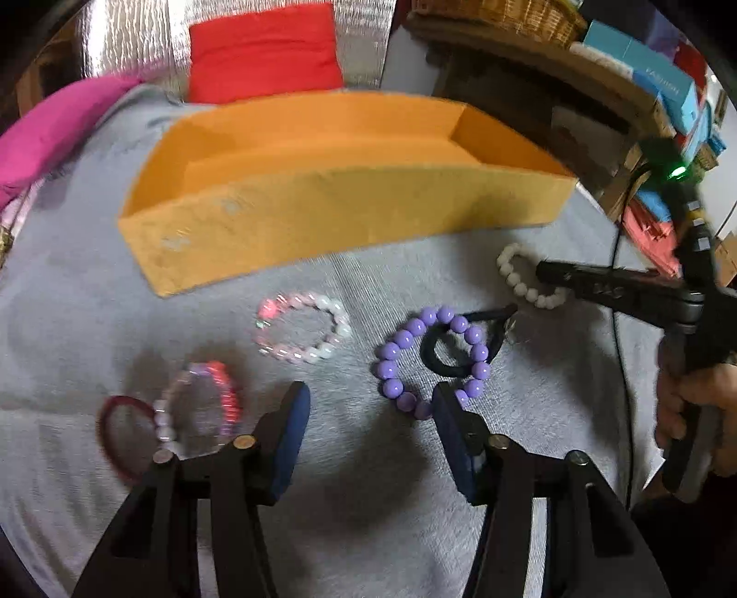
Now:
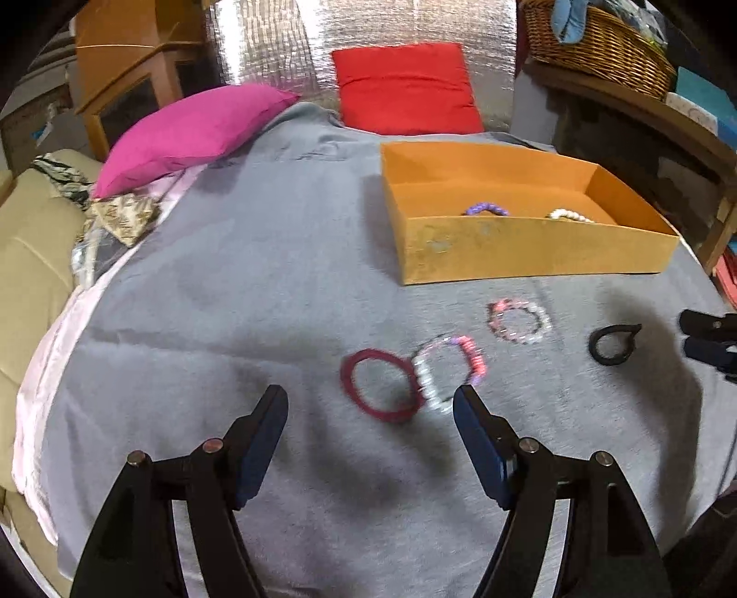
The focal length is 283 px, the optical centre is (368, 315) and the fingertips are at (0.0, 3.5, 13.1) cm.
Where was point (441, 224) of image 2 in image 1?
[163, 217]
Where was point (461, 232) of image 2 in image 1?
[195, 220]
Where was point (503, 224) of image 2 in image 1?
[256, 195]
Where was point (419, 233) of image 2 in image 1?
[142, 235]
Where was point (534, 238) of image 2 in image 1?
[316, 202]
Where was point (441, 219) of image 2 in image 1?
[163, 211]
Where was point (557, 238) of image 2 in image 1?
[357, 194]
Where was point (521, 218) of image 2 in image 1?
[282, 180]
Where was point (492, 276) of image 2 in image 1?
[273, 263]
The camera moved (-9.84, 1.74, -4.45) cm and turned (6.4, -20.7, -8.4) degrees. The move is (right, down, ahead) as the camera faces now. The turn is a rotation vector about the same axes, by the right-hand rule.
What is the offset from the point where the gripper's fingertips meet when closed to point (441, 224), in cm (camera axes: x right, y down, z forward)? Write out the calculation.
Match in image 1: (163, 217)
Lens distortion: too large to triangulate
Estimated depth ≈ 18.2 cm
Right of the camera ≈ 5.0 cm
Down from the camera ≈ -6.3 cm
Offset = (right, down, depth) − fingertips = (5.0, -6.3, 18.2) − (0.0, 3.5, 13.1) = (5.0, -9.8, 5.1) cm
Between the fingers? no
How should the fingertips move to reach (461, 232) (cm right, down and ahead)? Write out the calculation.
Match in image 1: (195, 220)
Lens distortion: too large to triangulate
Estimated depth ≈ 18.7 cm
Right of the camera ≈ 6.6 cm
Down from the camera ≈ -5.9 cm
Offset = (right, down, depth) − fingertips = (6.6, -5.9, 18.7) − (0.0, 3.5, 13.1) = (6.6, -9.4, 5.6) cm
Between the fingers? no
